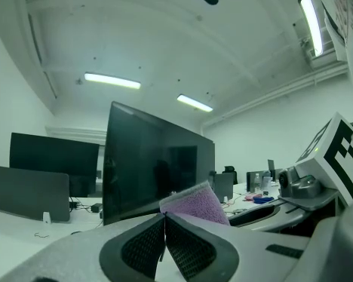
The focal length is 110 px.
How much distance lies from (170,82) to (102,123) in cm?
231.1

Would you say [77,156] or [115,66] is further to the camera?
[115,66]

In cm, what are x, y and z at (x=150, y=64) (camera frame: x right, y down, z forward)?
(-56.3, -183.2, 244.5)

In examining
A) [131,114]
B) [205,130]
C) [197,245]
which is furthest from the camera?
[205,130]

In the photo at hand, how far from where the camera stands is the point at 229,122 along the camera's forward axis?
3.730 metres

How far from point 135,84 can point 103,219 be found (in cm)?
263.0

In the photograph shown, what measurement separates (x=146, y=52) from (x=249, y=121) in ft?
10.644

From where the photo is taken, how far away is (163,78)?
288.7 centimetres

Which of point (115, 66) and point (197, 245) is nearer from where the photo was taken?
point (197, 245)

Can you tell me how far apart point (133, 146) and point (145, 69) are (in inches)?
115.57

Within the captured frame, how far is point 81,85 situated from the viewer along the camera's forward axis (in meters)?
2.442

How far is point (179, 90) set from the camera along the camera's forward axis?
130.41 inches

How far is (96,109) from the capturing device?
299.2 centimetres

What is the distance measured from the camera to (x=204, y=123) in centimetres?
447.3

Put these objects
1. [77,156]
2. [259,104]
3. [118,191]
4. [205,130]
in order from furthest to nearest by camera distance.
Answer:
[205,130], [259,104], [77,156], [118,191]

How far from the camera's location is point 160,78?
112.46 inches

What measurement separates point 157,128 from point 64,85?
3.910 metres

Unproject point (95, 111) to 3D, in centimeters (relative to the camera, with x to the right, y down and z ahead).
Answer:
(-238.8, -95.5, 294.4)

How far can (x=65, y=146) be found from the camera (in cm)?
53.0

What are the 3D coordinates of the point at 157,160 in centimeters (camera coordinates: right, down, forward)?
(-5.9, 6.2, 36.2)

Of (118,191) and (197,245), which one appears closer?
(197,245)

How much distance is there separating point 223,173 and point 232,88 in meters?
3.210

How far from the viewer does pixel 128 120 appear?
0.304 meters
